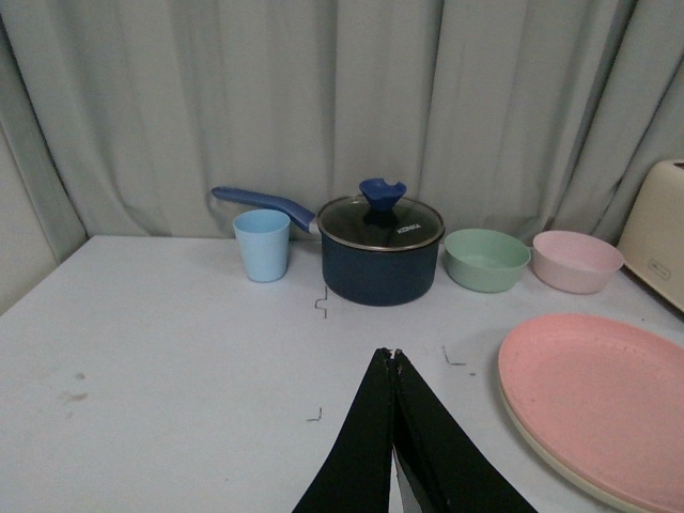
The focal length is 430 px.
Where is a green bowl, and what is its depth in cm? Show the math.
Pixel: (493, 271)
Edge pixels: (446, 260), (528, 260)
Size in pixels = 528 - 446 = 82 px
True size: about 11.3 cm
Distance = focal length * true size / size in pixels = 430 * 11.3 / 82 = 59.3 cm
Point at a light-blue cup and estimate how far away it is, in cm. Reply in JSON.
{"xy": [260, 241], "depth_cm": 55.8}
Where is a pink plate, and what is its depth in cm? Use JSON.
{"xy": [592, 385], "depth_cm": 42.8}
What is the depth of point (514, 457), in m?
0.369
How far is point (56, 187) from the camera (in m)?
0.619
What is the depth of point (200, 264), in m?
0.640
